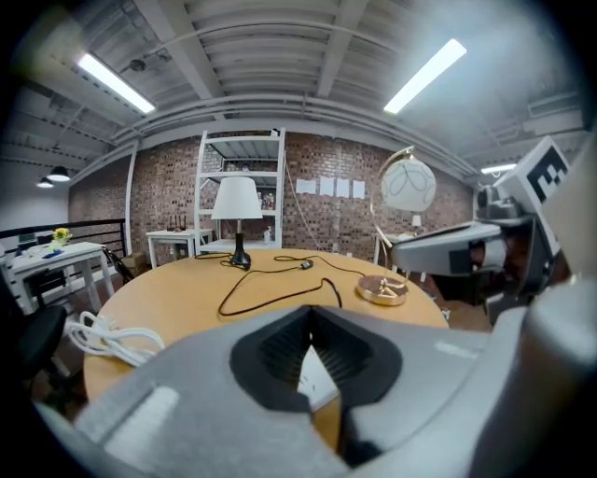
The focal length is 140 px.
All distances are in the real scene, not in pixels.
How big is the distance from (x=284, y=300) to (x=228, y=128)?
2335mm

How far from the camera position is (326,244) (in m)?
2.01

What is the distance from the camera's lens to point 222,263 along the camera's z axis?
528 mm

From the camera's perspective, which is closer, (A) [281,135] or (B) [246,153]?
(A) [281,135]

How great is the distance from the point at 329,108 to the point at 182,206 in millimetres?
2384

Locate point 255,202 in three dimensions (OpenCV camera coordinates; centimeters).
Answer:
(-18.2, -13.6, 51.8)

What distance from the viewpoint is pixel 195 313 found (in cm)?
22.2

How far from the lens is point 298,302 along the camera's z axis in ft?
1.00

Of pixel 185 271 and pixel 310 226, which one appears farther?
pixel 310 226

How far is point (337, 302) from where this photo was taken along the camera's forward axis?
0.31 metres

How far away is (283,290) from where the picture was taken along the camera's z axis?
0.36 meters

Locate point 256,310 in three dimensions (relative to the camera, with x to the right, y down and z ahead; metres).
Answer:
(-0.094, 0.153, 0.265)

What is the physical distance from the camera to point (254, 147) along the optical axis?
1.37 m

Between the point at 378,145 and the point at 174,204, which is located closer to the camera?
the point at 174,204

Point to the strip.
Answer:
(316, 377)

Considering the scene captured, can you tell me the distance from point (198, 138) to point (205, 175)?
1072 mm

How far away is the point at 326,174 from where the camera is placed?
185.6 cm

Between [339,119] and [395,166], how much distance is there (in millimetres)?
1923
